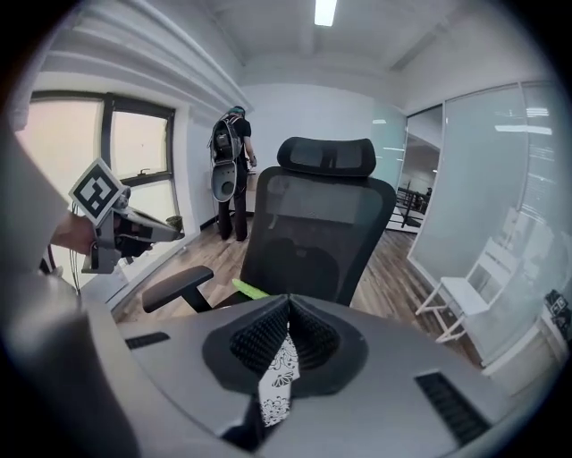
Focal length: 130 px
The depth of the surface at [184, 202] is 156 centimeters.
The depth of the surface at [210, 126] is 155 centimeters.
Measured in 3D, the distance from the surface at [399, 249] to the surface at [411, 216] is 149 centimeters.
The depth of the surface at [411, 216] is 262 centimeters.
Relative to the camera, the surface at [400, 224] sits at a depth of 265 centimeters.
